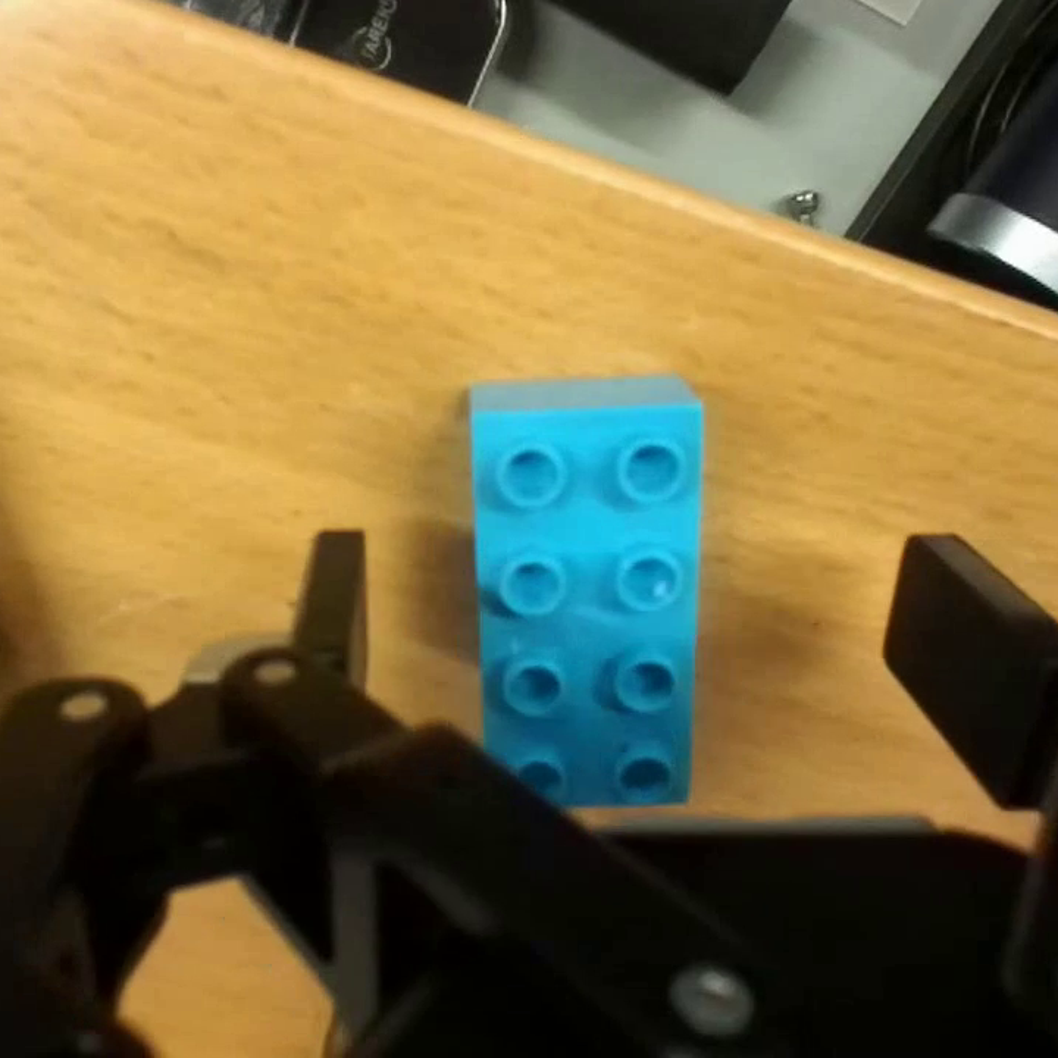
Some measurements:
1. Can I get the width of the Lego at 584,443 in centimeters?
3.4
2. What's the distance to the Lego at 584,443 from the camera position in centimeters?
15.8
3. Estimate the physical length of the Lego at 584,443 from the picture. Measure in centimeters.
6.9
